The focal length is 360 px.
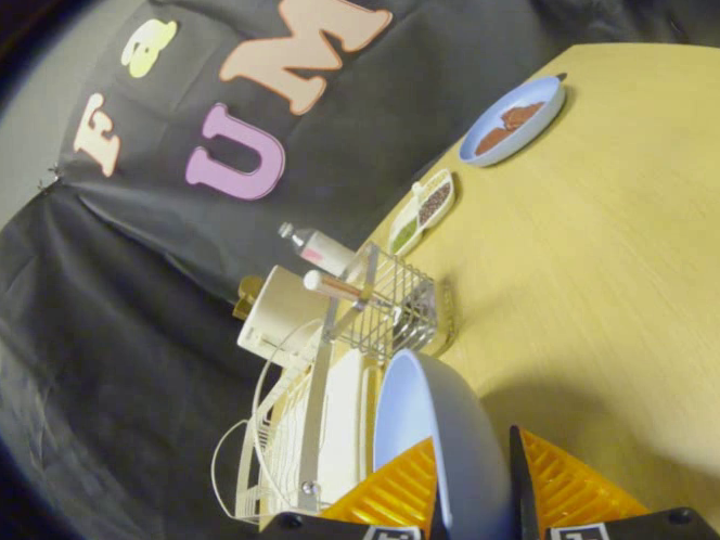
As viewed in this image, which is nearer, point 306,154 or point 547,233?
point 547,233

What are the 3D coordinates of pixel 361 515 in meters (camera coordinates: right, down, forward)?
(-0.008, 0.080, 0.081)

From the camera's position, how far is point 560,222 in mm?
268

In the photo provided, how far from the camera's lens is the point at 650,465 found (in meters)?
0.100

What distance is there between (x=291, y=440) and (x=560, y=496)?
0.589m

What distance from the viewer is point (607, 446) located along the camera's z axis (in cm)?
12.8

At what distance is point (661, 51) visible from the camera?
0.869 ft

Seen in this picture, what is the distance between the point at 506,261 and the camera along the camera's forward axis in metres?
0.304

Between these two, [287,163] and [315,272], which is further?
[287,163]

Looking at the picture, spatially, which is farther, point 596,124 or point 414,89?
point 414,89

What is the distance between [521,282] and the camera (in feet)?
0.887

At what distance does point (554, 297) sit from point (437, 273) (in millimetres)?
194

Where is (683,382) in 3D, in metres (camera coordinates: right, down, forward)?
(0.153, 0.064, 0.111)

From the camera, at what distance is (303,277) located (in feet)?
3.942

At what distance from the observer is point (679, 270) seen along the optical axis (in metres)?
0.145

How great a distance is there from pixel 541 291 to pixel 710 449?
0.182 metres

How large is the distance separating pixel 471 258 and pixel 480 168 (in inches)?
8.45

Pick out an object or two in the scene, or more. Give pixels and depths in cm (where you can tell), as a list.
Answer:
- white dish rack (296, 434)
- bench (708, 271): 12.5 cm
- pale blue plate (453, 434): 10.0 cm
